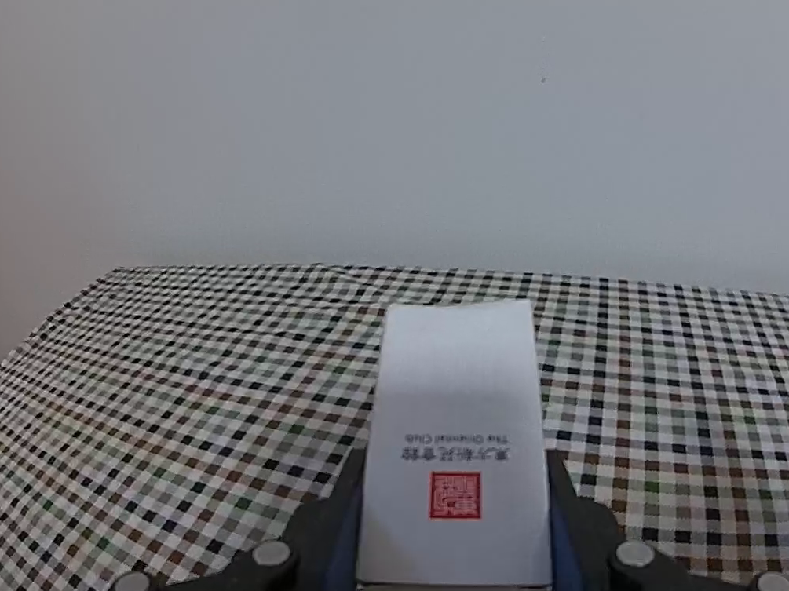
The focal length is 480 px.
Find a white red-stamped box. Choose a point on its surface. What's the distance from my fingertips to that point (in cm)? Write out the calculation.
Where the fingertips would meet: pixel (456, 456), depth ≈ 13.1 cm
White red-stamped box: pixel (456, 494), depth ≈ 10.5 cm
Ahead = object depth − fingertip depth = 10.5 − 13.1 = -2.6 cm
Right of the fingertips ≈ 0.0 cm
Down from the fingertips ≈ 0.2 cm
Distance = √(ahead² + right² + down²) = √((-2.6)² + 0.0² + 0.2²) = 2.6 cm
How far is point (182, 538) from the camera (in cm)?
17.4
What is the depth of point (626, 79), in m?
0.265
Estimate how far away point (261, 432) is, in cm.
23.1
